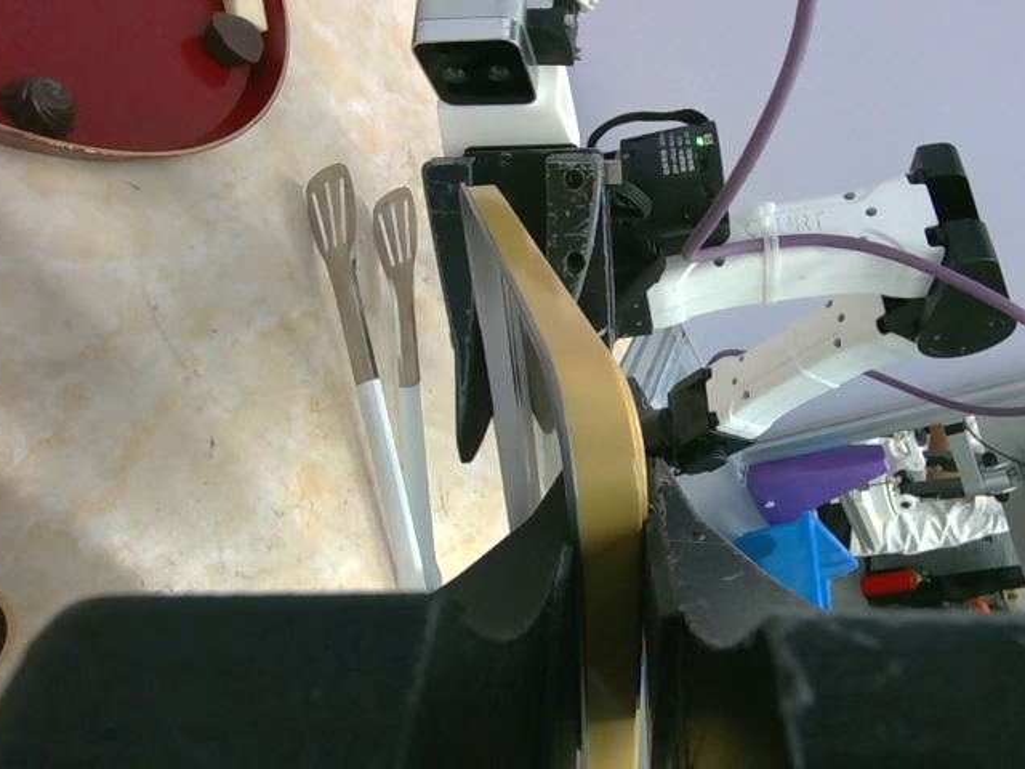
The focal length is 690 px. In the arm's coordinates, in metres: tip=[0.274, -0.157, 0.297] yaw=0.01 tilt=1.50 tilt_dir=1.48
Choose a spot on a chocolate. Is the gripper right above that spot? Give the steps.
Chocolate: pixel (36, 100)
Spot straight below the gripper: (54, 642)
Error right in the picture: about -0.107 m
Error up in the picture: about 0.217 m
Picture right, in the arm's axes = (cos(yaw), sin(yaw)) = (cos(0.01), sin(0.01)) = (1.000, 0.010)
Picture up, in the arm's axes = (-sin(yaw), cos(yaw)) = (-0.010, 1.000)
Move = error right * picture right + error up * picture up = -0.107 * (1.000, 0.010) + 0.217 * (-0.010, 1.000) = (-0.109, 0.216) m
Goal = tip + move = (0.274, -0.157) + (-0.109, 0.216) = (0.165, 0.059) m
Distance to move = sqrt((-0.109)^2 + 0.216^2) = 0.242 m
Lined up (within 0.02 m)? 0.242 >= 0.02, so no
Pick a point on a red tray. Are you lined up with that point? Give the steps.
Red tray: pixel (167, 104)
Spot straight below the gripper: (54, 642)
Error right in the picture: about -0.061 m, after correcting for the viewing angle (in raw pixels, the point is right of the landing spot)
Error up in the picture: about 0.283 m
Picture right, in the arm's axes = (cos(yaw), sin(yaw)) = (cos(0.01), sin(0.01)) = (1.000, 0.010)
Picture up, in the arm's axes = (-sin(yaw), cos(yaw)) = (-0.010, 1.000)
Move = error right * picture right + error up * picture up = -0.061 * (1.000, 0.010) + 0.283 * (-0.010, 1.000) = (-0.064, 0.282) m
Goal = tip + move = (0.274, -0.157) + (-0.064, 0.282) = (0.210, 0.125) m
Distance to move = sqrt((-0.064)^2 + 0.282^2) = 0.289 m
Lined up (within 0.02 m)? 0.289 >= 0.02, so no
